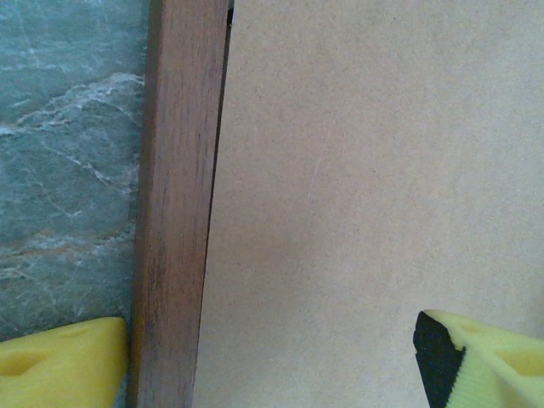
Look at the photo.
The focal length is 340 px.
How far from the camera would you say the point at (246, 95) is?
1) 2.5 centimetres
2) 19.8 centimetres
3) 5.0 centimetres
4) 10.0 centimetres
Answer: 4)
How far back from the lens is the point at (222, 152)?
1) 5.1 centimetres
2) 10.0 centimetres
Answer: 2)
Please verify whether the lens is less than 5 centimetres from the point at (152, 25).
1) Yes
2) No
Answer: 2)
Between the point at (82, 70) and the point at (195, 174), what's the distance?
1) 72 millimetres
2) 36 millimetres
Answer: 2)
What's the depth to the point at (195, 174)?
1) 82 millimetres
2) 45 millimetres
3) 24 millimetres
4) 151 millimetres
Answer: 1)
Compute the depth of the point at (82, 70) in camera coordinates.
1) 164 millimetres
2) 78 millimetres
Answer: 2)
